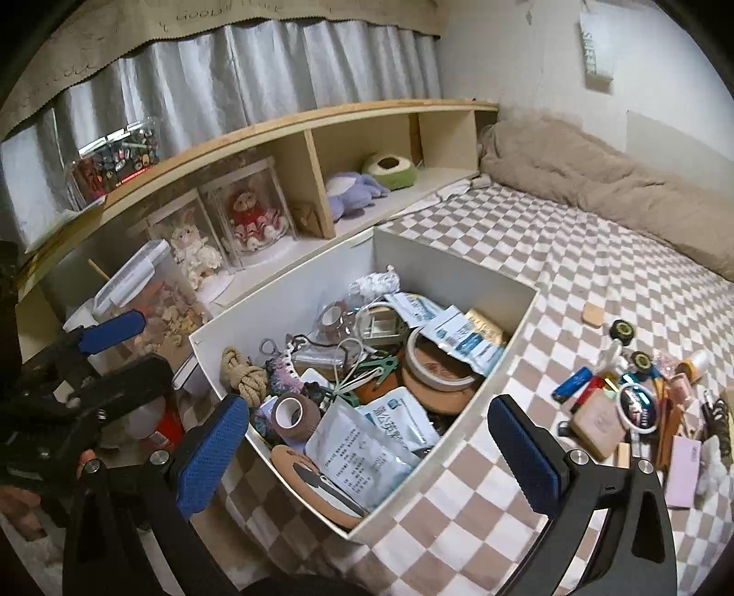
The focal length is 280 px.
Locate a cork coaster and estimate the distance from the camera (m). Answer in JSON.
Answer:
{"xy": [305, 476], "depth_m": 0.176}

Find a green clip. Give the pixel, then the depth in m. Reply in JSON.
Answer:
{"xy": [385, 363], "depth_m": 0.308}

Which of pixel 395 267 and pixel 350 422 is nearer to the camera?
pixel 350 422

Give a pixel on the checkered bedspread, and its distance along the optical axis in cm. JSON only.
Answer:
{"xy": [552, 265], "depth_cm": 49.9}

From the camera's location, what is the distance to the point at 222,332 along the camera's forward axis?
299 mm

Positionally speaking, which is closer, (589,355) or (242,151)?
(589,355)

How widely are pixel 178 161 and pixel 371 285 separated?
36.7 cm

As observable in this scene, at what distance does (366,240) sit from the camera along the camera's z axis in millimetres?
421

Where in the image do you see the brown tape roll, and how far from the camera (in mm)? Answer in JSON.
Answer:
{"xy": [294, 415], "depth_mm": 248}

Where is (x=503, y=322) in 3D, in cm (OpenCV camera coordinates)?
(17.3, 0.8, 33.8)

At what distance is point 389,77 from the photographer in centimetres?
82.1

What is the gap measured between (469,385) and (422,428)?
8.2 centimetres

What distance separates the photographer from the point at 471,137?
2.746 feet

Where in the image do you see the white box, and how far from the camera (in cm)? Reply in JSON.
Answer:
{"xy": [294, 288], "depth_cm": 35.9}

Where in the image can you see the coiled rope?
(243,374)

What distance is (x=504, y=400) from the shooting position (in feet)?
0.315

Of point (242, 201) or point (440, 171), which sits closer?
point (242, 201)

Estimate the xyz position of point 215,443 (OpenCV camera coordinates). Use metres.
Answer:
(-0.051, 0.043, 0.078)

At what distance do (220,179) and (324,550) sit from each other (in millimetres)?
599

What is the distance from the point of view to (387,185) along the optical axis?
0.780 m

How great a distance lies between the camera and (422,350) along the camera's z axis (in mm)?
315

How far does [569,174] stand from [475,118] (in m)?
0.388

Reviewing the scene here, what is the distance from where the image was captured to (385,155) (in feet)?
2.612
